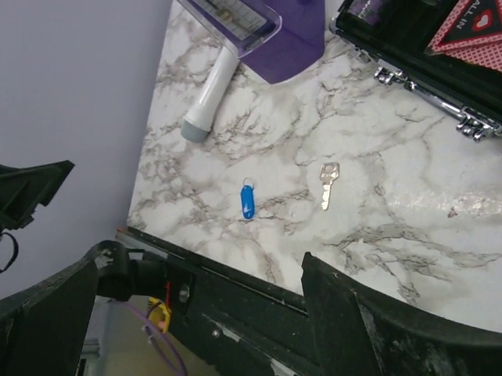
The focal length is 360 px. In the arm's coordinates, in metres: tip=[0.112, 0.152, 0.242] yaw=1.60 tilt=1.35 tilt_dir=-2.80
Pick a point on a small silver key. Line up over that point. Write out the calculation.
Small silver key: pixel (331, 168)
Going straight down, the gripper lands at: (447, 296)
Gap right in the image ≈ -0.087 m
Gap up in the image ≈ 0.147 m
Image right, in the arm's axes = (cos(yaw), sin(yaw)) = (cos(1.60), sin(1.60)) = (-0.029, 1.000)
Image up, in the arm's axes = (-sin(yaw), cos(yaw)) = (-1.000, -0.029)
Move = gap right × image right + gap up × image up = -0.087 × (-0.029, 1.000) + 0.147 × (-1.000, -0.029) = (-0.144, -0.091) m
New position = tip + move = (0.112, 0.152) + (-0.144, -0.091) = (-0.032, 0.061) m
Length of the move = √((-0.144)² + (-0.091)²) = 0.170 m
Lined up before the move (within 0.02 m)? 0.170 ≥ 0.02, so no
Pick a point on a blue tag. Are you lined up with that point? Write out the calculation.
Blue tag: pixel (248, 204)
Going straight down, the gripper lands at: (447, 296)
Gap right in the image ≈ -0.220 m
Gap up in the image ≈ 0.145 m
Image right, in the arm's axes = (cos(yaw), sin(yaw)) = (cos(1.60), sin(1.60)) = (-0.029, 1.000)
Image up, in the arm's axes = (-sin(yaw), cos(yaw)) = (-1.000, -0.029)
Move = gap right × image right + gap up × image up = -0.220 × (-0.029, 1.000) + 0.145 × (-1.000, -0.029) = (-0.139, -0.224) m
New position = tip + move = (0.112, 0.152) + (-0.139, -0.224) = (-0.027, -0.072) m
Length of the move = √((-0.139)² + (-0.224)²) = 0.264 m
Lined up (within 0.02 m)? 0.264 ≥ 0.02, so no
